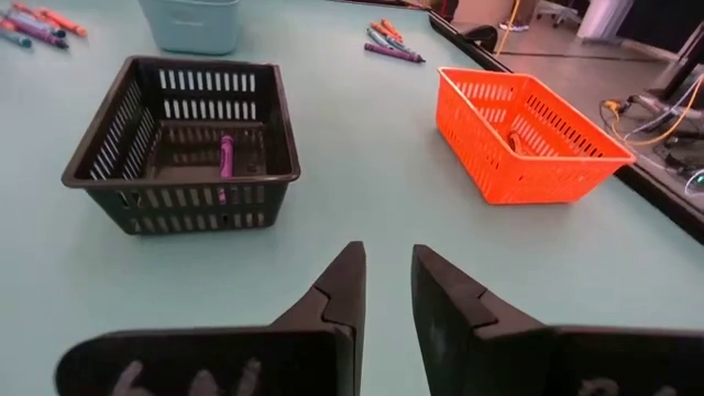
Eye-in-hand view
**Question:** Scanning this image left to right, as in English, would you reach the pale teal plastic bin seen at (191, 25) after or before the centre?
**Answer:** before

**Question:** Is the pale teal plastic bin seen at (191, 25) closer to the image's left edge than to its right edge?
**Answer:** yes

